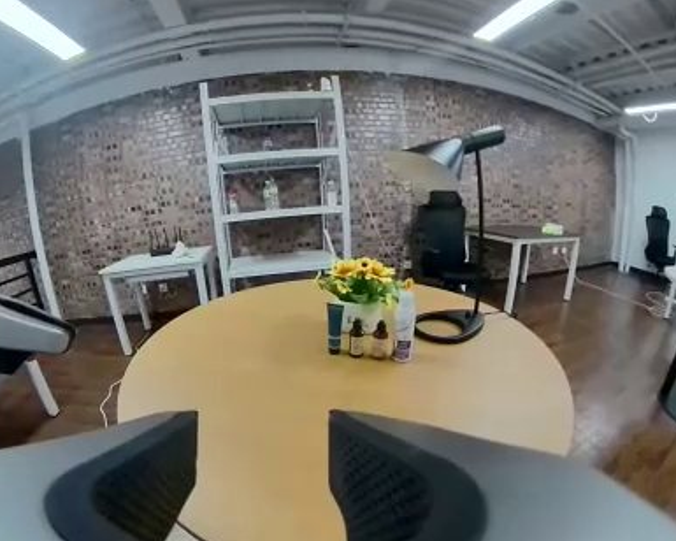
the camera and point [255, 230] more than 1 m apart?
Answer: Yes.
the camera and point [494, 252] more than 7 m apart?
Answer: No.
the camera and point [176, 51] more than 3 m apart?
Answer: No.
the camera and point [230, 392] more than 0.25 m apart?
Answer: Yes.
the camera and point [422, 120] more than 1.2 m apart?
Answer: Yes.
